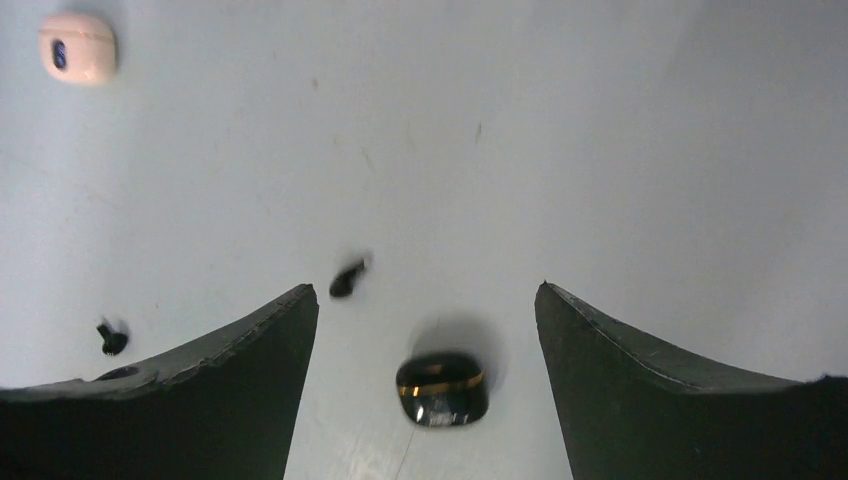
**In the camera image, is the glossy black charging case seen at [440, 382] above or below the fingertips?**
The glossy black charging case seen at [440, 382] appears below the fingertips in the camera image.

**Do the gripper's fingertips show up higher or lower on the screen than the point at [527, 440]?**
In the image, the gripper's fingertips appear higher than the point at [527, 440].

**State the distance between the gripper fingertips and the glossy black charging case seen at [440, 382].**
Looks like 111 mm.

